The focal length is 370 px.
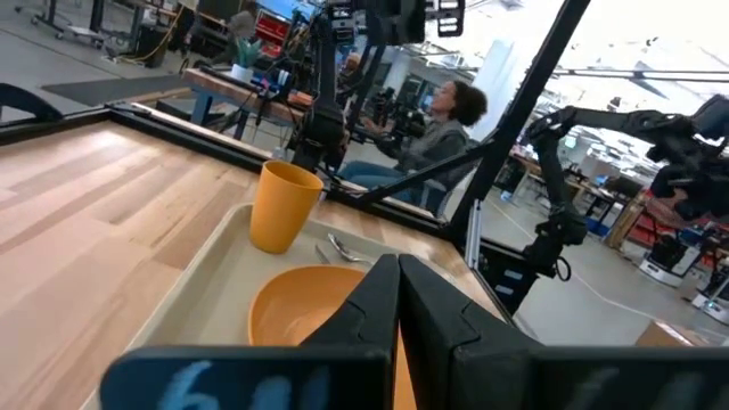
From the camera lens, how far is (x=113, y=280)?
1.081 ft

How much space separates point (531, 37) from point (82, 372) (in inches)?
221.98

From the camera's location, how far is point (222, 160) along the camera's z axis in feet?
2.319

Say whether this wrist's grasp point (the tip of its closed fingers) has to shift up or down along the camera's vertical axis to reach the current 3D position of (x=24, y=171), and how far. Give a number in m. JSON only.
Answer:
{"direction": "up", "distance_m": 0.061}

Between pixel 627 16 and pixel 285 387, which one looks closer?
pixel 285 387

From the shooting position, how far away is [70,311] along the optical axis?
0.284 meters

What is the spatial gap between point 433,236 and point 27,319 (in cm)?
67.2

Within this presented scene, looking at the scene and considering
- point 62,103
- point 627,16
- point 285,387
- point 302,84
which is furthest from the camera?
point 627,16

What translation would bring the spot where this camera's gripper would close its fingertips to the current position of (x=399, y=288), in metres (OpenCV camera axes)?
(-0.003, -0.001, -0.027)

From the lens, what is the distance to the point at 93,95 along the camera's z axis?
309.3 cm

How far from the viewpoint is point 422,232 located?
2.634 ft

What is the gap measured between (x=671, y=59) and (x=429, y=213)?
4.856m

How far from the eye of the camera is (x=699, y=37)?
384.6 centimetres

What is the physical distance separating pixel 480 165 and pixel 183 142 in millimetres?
585

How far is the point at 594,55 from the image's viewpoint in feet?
14.678

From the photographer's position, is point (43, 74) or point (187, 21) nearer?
point (43, 74)

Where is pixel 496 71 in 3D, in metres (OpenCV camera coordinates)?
(1.765, -1.868, 5.013)

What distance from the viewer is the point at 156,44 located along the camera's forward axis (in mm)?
4768

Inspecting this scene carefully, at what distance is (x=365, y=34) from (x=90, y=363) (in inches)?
19.08

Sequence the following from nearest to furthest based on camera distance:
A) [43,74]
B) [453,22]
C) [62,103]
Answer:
[453,22] < [62,103] < [43,74]

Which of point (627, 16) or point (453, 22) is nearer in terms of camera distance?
point (453, 22)

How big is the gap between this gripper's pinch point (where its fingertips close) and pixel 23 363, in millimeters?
278

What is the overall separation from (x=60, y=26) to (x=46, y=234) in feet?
18.760

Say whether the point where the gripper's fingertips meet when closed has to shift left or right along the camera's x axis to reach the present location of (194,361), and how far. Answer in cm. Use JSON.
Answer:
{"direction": "left", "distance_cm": 2.6}

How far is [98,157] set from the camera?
52.2 centimetres

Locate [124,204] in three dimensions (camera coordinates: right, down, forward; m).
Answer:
(-0.294, -0.004, 0.444)

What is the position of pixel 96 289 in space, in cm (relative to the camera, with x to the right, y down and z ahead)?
(-23.2, 7.0, 31.3)
